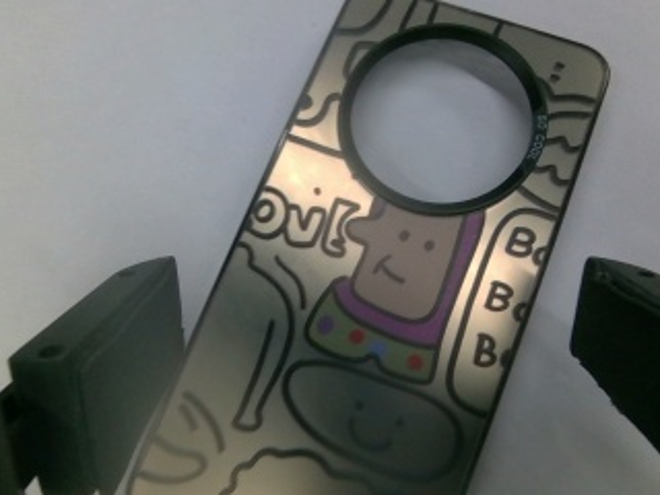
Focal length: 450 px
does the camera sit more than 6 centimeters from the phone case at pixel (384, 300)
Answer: Yes.
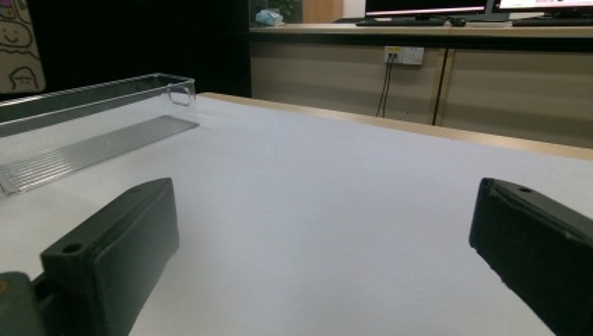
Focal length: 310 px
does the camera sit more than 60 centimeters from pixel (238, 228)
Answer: No.
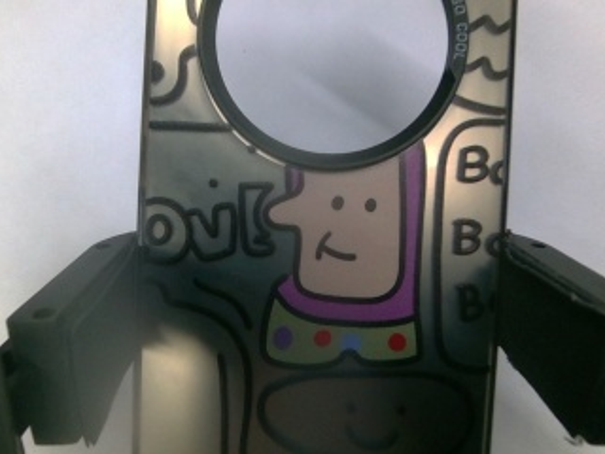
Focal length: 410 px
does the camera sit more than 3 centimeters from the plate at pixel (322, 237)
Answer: Yes.
